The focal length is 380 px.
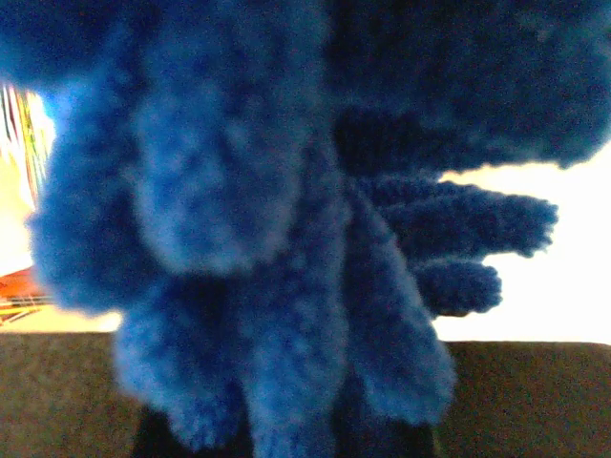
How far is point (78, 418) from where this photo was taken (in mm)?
31

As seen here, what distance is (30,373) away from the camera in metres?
0.032

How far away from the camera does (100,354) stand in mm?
33

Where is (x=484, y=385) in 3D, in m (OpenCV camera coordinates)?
(0.017, 0.014, 0.035)

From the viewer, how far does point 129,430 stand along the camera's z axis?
3.9cm

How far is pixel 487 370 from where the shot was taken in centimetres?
3.4

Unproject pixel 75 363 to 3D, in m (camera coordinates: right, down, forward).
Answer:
(-0.020, 0.011, 0.033)

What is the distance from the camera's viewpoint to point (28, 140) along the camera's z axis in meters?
0.186

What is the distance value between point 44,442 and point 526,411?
39 millimetres

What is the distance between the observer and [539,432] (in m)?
0.030

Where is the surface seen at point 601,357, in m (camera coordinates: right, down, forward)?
(0.027, 0.011, 0.034)

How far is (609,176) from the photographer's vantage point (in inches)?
6.09

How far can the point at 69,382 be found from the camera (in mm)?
32
